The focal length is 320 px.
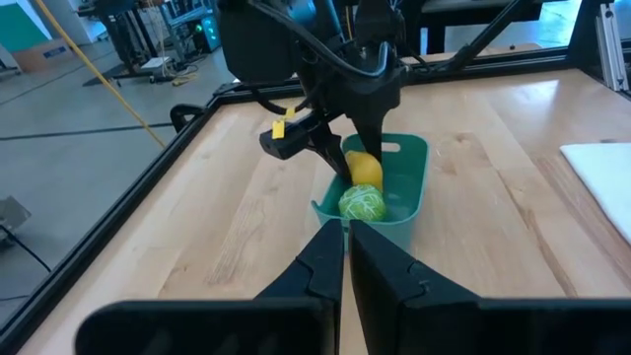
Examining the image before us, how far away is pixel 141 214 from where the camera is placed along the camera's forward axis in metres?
0.438

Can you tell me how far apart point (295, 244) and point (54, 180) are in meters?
2.686

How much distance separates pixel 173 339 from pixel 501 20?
70.9 centimetres

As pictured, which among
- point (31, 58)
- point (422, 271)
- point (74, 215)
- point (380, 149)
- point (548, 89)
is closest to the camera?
point (422, 271)

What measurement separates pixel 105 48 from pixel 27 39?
109.6 cm

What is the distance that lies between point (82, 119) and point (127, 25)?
1392mm

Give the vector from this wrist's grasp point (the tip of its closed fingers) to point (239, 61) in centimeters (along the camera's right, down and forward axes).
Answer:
(-6.9, -10.9, 13.0)

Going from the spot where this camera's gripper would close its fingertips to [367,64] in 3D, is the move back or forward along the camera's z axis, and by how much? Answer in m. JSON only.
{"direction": "forward", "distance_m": 0.170}

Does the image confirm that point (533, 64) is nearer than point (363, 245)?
No

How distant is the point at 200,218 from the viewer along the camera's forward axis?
413 millimetres

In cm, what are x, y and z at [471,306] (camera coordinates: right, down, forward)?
(1.8, 1.5, 3.7)

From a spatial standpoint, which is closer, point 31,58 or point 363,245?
point 363,245

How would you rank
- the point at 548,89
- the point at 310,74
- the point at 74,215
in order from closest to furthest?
the point at 310,74 → the point at 548,89 → the point at 74,215

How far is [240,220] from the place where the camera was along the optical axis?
39.7 cm

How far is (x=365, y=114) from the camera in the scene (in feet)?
1.029

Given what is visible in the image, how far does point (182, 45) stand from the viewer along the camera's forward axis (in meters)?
4.407

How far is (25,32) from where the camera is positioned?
484.3 centimetres

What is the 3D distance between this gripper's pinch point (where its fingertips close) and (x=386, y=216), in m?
0.259

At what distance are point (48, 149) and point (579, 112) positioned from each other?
3560 millimetres

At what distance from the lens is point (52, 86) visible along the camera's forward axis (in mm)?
4507

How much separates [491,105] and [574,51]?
217 mm

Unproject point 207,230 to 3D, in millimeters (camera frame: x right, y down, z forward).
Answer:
(-136, 61, 391)

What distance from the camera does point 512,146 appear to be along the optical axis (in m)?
0.432

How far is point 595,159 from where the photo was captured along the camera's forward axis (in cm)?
37.6

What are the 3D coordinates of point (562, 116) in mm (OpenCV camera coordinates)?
(363, -95, 469)

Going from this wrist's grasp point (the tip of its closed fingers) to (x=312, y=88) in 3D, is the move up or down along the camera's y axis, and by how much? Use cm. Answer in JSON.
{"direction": "up", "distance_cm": 10.8}
